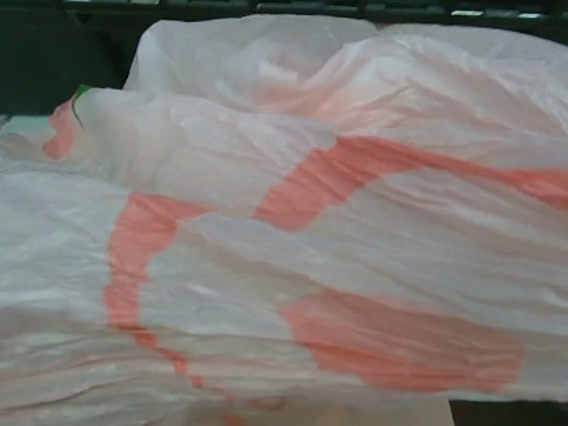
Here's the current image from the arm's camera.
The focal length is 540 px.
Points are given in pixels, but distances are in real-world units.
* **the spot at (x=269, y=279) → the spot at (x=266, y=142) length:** 1 inch
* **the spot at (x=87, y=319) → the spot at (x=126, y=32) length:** 5 inches
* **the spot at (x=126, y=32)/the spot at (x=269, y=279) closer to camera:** the spot at (x=269, y=279)
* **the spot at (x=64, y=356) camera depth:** 3 inches
